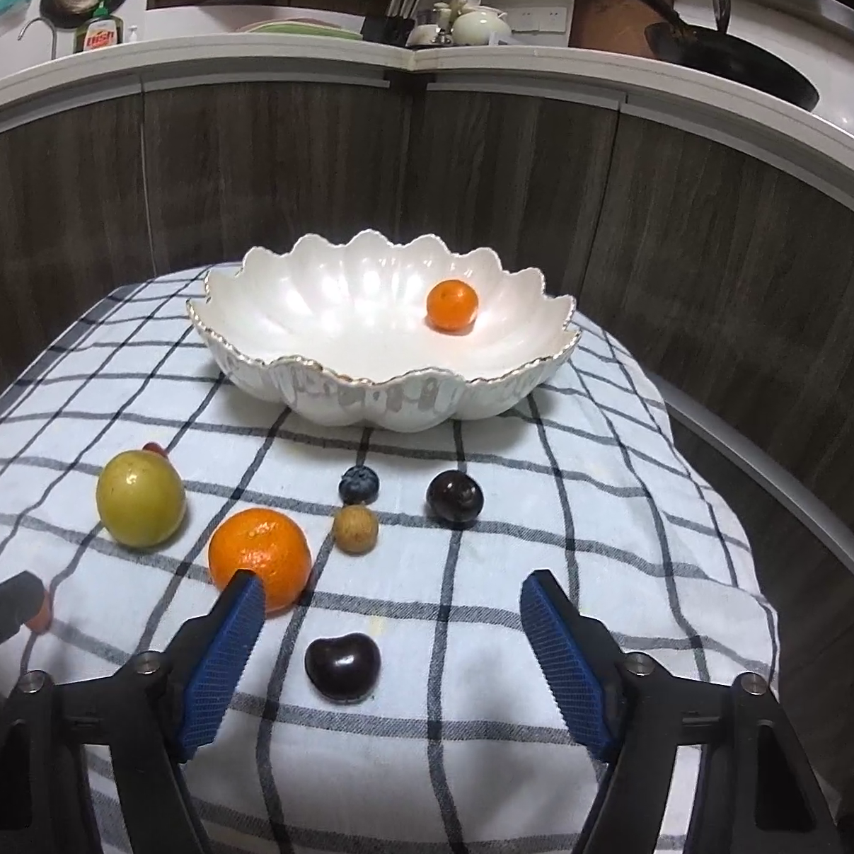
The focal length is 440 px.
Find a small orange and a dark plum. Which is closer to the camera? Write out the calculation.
Small orange: at (453, 307), depth: about 35.3 cm
Dark plum: at (453, 499), depth: about 21.2 cm
Depths: 21.2 < 35.3
Closer to the camera: dark plum
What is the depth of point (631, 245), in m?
0.42
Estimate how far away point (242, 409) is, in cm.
28.6
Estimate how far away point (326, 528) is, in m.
0.22
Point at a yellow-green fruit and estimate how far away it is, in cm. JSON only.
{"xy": [142, 499], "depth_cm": 17.7}
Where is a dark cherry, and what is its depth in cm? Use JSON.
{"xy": [341, 668], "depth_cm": 14.0}
